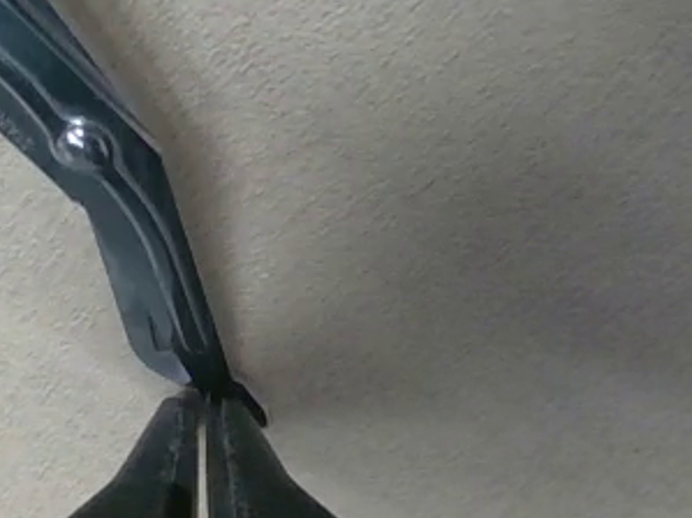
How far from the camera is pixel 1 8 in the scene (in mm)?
106

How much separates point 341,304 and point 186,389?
2.7cm

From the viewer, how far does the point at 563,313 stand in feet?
0.454

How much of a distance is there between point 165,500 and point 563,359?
6.6cm

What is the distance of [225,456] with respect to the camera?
116 mm

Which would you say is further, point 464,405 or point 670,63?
point 464,405

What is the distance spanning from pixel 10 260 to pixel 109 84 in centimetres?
3.4

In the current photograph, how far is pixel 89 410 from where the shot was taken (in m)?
0.151

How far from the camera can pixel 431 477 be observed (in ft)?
0.515

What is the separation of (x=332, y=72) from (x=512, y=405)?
58 millimetres

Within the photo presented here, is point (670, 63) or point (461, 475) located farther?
point (461, 475)

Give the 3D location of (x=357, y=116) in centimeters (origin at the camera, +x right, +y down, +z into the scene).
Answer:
(0.1, -1.7, 12.2)

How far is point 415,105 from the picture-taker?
12.1 cm

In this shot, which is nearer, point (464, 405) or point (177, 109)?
point (177, 109)

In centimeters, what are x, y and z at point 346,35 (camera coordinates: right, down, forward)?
(-0.1, -2.5, 11.6)

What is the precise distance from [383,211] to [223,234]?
2.1 centimetres

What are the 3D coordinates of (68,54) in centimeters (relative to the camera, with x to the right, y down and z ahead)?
(-3.1, -2.3, 11.1)

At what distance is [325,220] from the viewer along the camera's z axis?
0.428 ft

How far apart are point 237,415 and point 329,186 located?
3.2 cm

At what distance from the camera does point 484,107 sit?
0.121 metres

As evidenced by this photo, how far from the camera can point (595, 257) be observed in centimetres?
13.3
